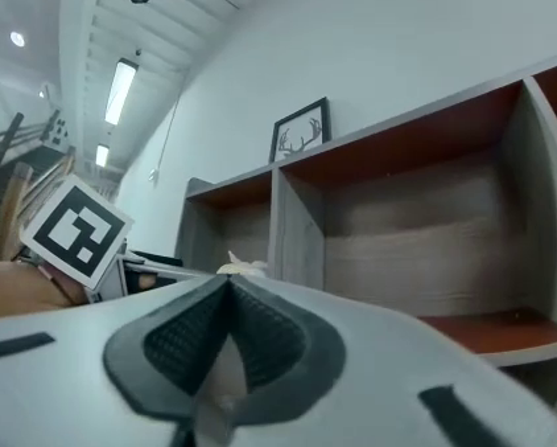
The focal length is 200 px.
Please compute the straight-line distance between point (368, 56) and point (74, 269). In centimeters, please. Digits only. 56.8
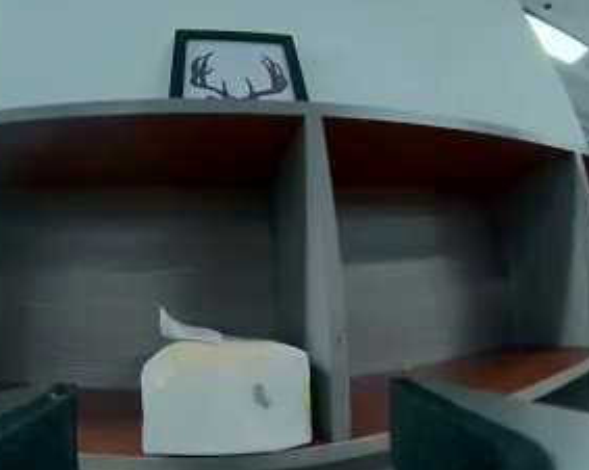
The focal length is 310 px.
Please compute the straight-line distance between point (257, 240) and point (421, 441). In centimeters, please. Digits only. 24.9
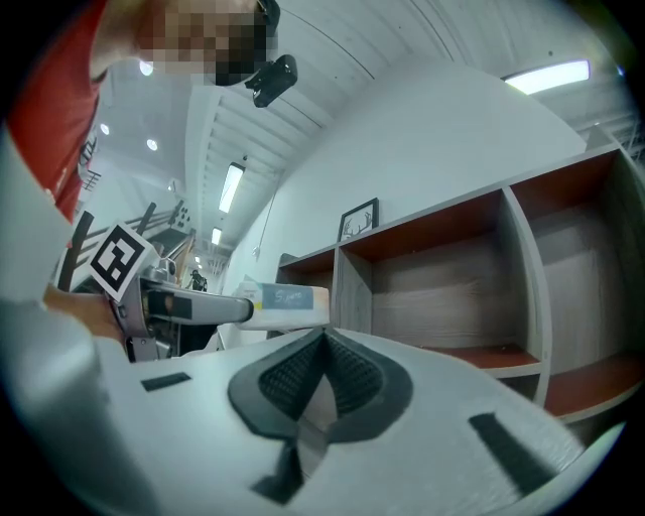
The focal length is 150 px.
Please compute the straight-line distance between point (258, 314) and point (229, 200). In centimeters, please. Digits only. 250.9
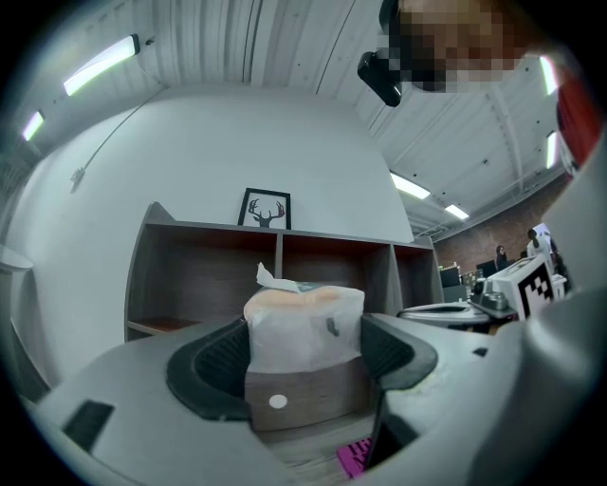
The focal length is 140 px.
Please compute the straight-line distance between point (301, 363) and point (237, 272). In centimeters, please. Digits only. 33.0
